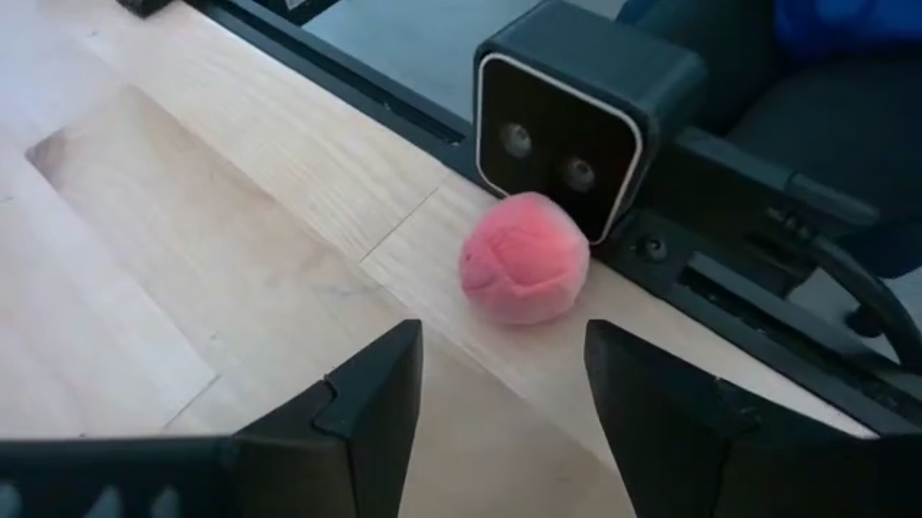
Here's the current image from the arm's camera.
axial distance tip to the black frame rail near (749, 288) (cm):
1.7
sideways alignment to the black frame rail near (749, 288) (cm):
6.6 to the right
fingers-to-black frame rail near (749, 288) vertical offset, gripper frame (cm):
0.7 up
